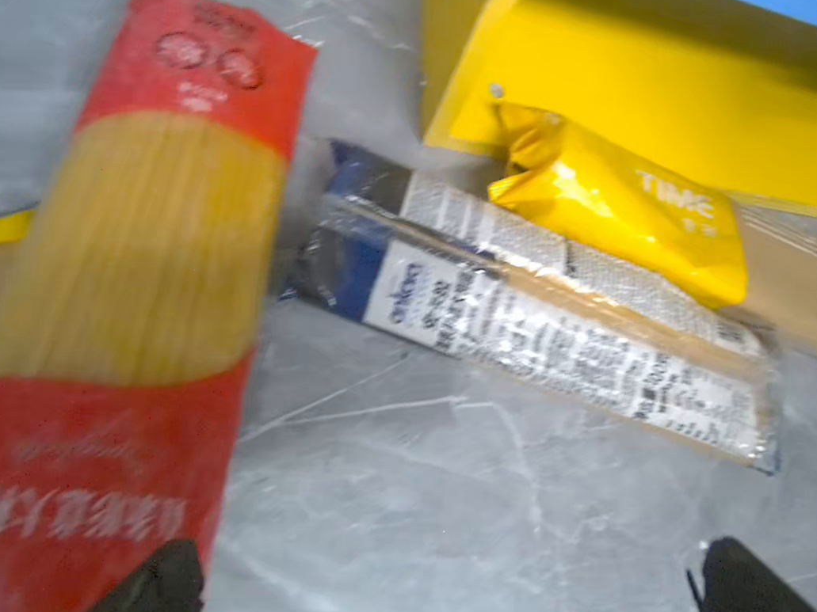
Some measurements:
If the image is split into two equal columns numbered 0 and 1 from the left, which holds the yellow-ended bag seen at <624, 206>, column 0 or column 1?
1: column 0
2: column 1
2
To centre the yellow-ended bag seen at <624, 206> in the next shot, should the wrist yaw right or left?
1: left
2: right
2
